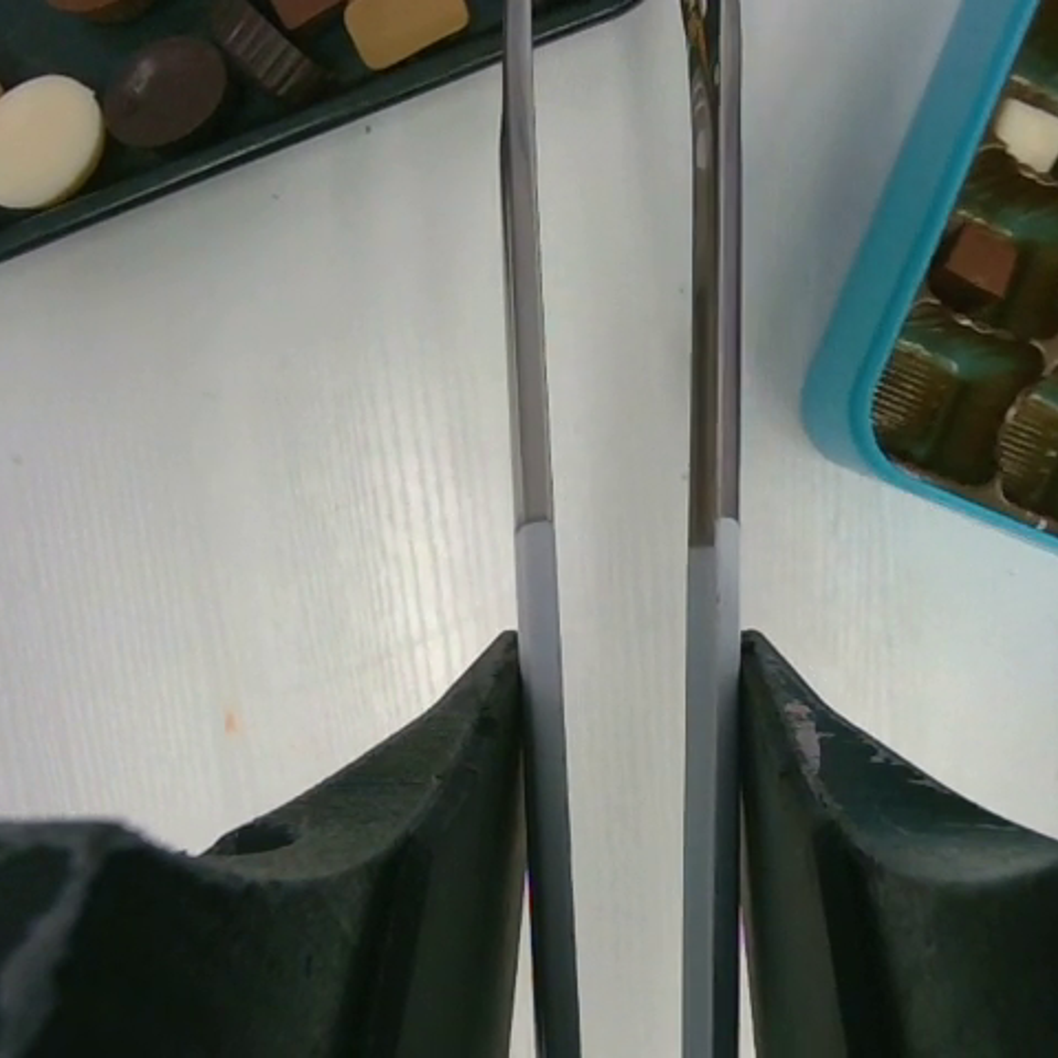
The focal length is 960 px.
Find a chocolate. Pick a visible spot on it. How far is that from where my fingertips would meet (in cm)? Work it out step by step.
Where the fingertips would meet: at (632, 652), depth ~ 14.9 cm
Chocolate: at (166, 98), depth ~ 25.6 cm
Forward = object depth - fingertip depth = 25.6 - 14.9 = 10.7 cm
Right of the fingertips ~ -12.8 cm
Down from the fingertips ~ -13.6 cm
Distance = sqrt(forward**2 + right**2 + down**2) = sqrt(10.7**2 + (-12.8)**2 + (-13.6)**2) = 21.5 cm
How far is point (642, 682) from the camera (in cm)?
31.4
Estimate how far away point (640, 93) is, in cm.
28.3
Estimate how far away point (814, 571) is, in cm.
31.3
